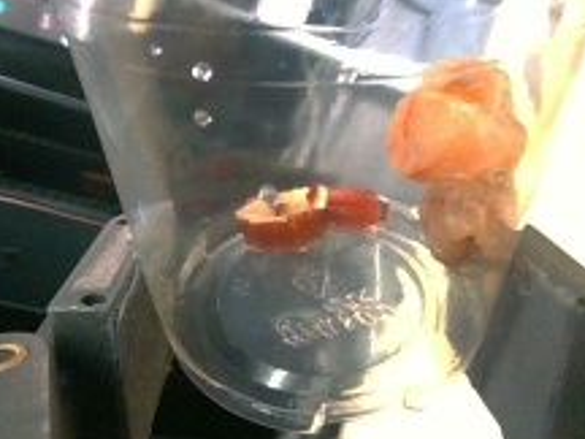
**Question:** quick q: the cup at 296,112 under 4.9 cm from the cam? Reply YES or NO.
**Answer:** NO.

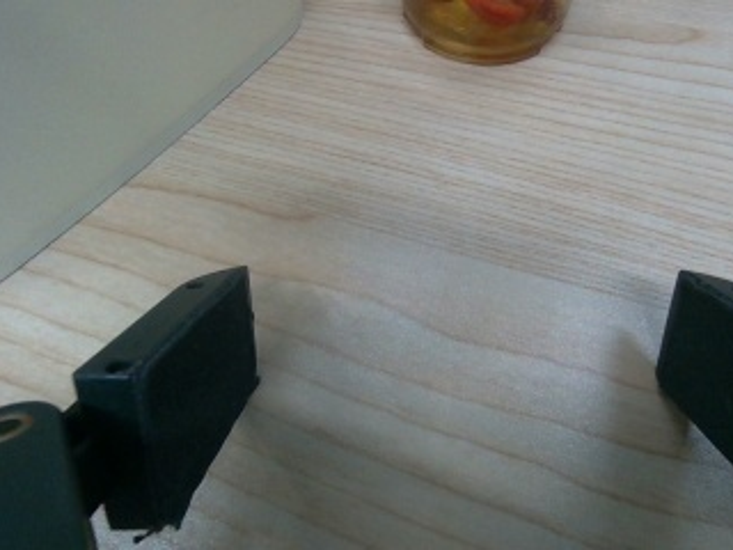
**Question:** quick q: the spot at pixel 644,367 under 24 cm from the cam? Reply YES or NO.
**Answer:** YES.

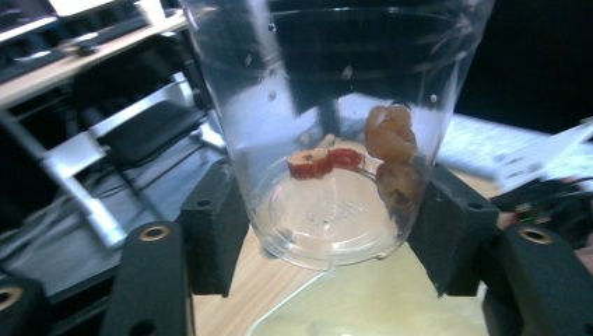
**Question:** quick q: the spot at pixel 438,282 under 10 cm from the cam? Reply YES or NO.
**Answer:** YES.

